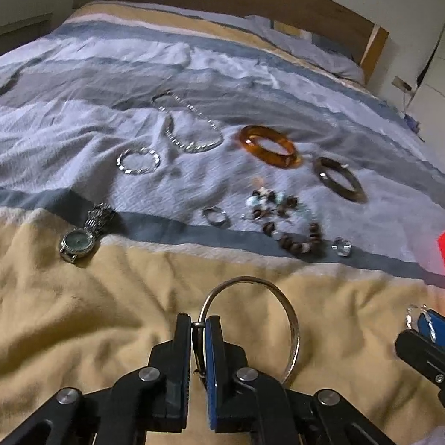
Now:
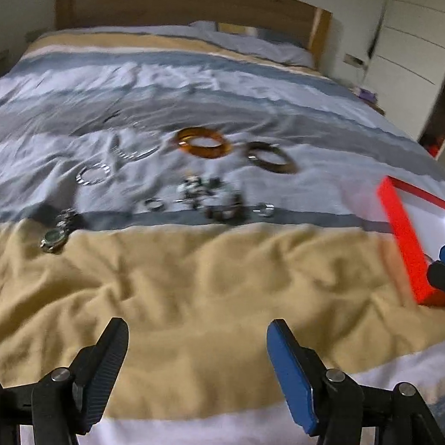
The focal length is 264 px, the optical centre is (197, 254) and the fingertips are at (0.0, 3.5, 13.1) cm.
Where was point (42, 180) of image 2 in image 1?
[70, 157]
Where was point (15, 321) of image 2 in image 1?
[15, 359]
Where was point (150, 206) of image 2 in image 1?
[211, 218]
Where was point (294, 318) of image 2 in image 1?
[369, 395]
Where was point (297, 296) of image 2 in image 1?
[372, 365]
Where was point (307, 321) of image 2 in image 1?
[381, 398]
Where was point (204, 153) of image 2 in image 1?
[274, 161]
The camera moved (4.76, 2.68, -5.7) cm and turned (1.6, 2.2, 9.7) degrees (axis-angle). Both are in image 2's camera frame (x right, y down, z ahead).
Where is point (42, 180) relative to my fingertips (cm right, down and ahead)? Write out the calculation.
Match in image 1: (70, 157)
Lens distortion: too large to triangulate
Depth by eye ≈ 26.6 cm
Right of the camera ≈ -18.6 cm
Down from the camera ≈ -9.0 cm
Offset = (right, down, depth) − fingertips = (-18.6, -9.0, 26.6) − (0.0, 3.5, 13.1) = (-18.6, -12.5, 13.5) cm
Would closing now pinch that exact spot? no
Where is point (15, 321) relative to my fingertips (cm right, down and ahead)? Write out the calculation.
Match in image 1: (15, 359)
Lens distortion: too large to triangulate
Depth by eye ≈ 16.6 cm
Right of the camera ≈ -14.3 cm
Down from the camera ≈ 5.2 cm
Offset = (right, down, depth) − fingertips = (-14.3, 5.2, 16.6) − (0.0, 3.5, 13.1) = (-14.3, 1.7, 3.5) cm
Would closing now pinch that exact spot? no
